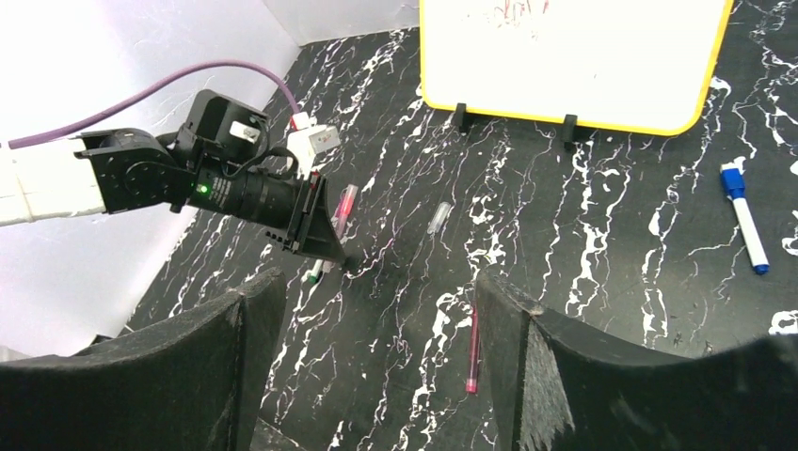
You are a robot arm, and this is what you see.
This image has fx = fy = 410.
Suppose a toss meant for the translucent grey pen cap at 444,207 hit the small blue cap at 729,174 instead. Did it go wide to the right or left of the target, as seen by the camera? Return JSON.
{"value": "right"}

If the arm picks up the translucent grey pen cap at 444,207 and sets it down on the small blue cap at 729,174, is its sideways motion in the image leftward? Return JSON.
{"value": "no"}

